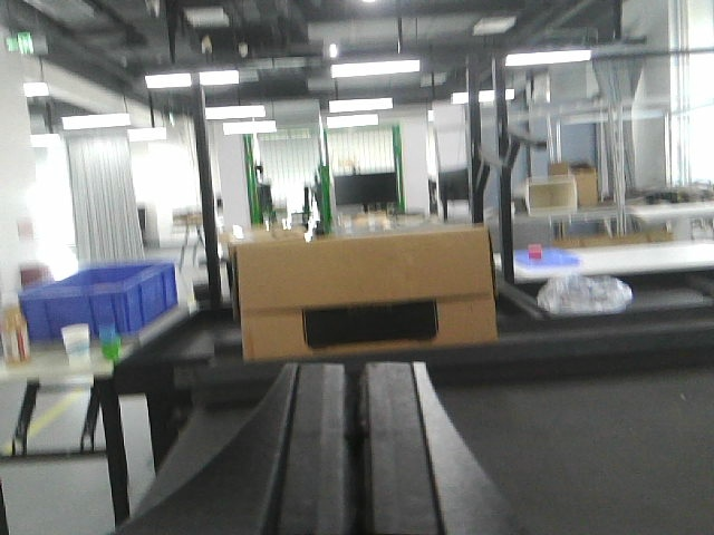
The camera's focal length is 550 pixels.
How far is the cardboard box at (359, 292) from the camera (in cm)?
97.6
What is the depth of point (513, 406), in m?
0.885
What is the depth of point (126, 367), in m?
1.345
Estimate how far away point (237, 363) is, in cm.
95.7
